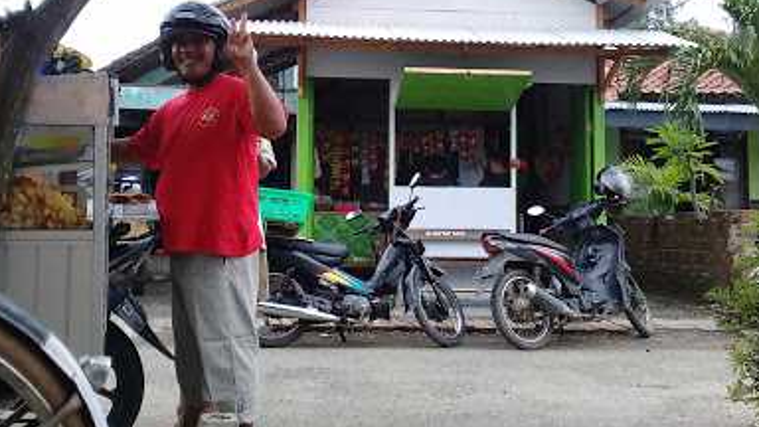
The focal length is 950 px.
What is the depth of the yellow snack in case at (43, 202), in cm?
345.7
